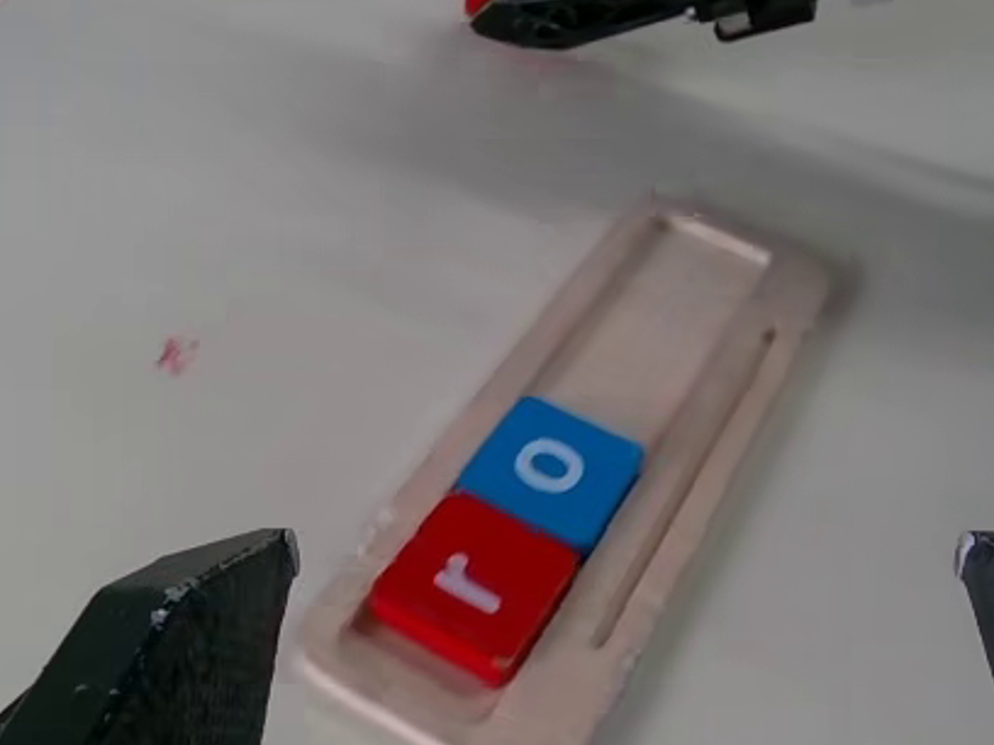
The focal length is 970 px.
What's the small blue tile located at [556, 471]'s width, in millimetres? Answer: 30
